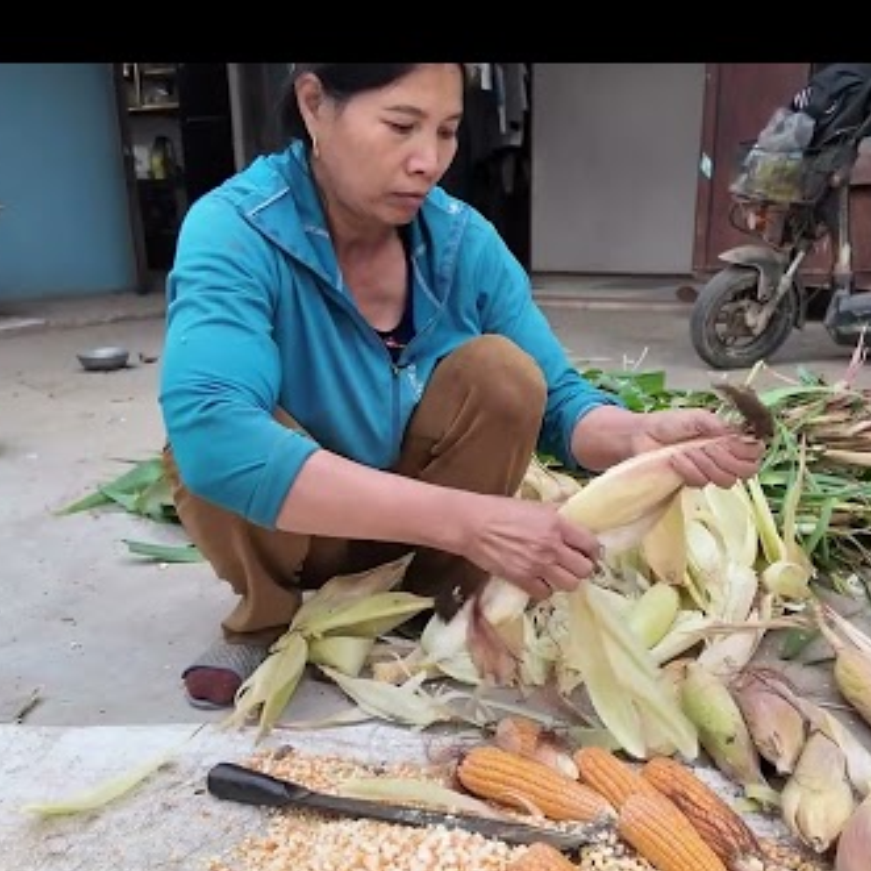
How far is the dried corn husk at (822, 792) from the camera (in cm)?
153.6
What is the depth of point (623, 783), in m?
1.55
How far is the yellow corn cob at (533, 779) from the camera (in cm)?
152.1
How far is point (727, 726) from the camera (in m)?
1.72
